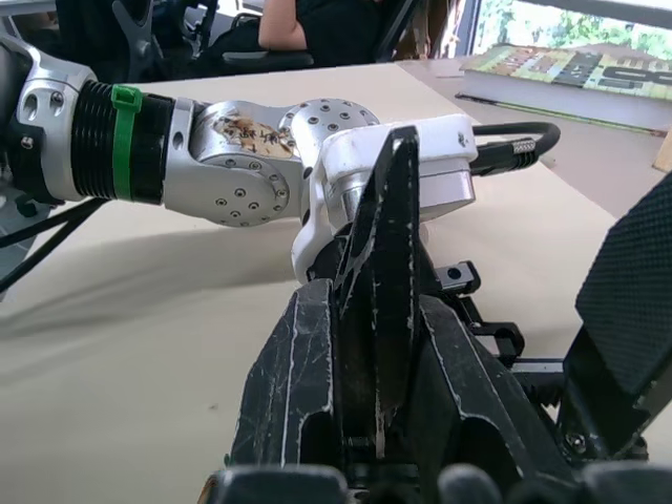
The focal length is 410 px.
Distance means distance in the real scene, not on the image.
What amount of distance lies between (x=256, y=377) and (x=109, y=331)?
180mm

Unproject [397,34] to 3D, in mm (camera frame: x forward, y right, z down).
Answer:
(1174, 170, -628)

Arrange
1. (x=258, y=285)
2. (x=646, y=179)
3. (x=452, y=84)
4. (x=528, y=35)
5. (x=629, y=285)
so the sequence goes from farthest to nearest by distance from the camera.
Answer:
1. (x=528, y=35)
2. (x=452, y=84)
3. (x=646, y=179)
4. (x=258, y=285)
5. (x=629, y=285)

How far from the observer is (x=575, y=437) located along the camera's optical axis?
0.088m

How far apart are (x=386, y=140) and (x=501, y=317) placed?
0.165 metres

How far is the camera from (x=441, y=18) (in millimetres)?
1216

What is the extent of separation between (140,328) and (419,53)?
128.2 centimetres

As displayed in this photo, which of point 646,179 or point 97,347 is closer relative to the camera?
point 97,347

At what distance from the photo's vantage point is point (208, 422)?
168 mm

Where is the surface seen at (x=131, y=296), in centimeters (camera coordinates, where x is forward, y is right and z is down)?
(22.8, -11.6, 2.5)

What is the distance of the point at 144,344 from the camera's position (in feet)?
0.662

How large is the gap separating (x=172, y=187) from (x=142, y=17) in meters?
1.382

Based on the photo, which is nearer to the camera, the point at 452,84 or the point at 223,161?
the point at 223,161

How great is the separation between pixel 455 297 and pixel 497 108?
36.5 cm

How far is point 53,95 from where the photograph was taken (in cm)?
17.0

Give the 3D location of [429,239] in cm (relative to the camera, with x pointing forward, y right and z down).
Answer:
(25.9, 5.8, -0.8)

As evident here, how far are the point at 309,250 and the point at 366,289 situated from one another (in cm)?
9.7

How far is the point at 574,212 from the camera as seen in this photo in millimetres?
283

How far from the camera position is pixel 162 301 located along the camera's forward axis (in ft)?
0.737

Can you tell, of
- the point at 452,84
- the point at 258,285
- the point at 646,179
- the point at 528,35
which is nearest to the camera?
the point at 258,285

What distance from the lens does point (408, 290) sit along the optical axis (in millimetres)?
68

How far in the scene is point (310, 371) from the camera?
0.200 feet

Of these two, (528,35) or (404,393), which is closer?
(404,393)
